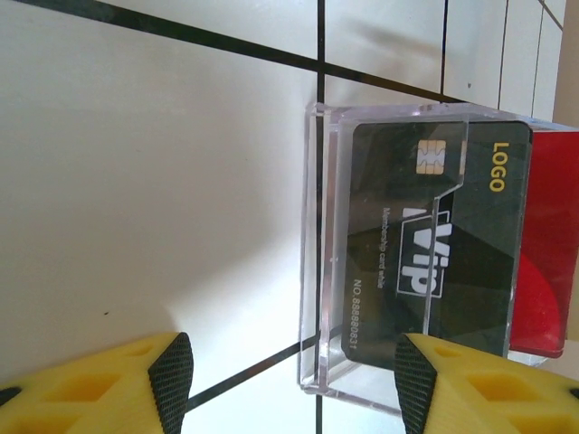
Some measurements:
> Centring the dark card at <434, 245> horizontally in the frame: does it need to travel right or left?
left
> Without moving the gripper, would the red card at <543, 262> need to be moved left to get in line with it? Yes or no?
yes
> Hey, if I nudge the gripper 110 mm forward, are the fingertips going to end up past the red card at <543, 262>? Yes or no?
yes
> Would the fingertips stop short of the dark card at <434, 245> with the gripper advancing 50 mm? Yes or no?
no
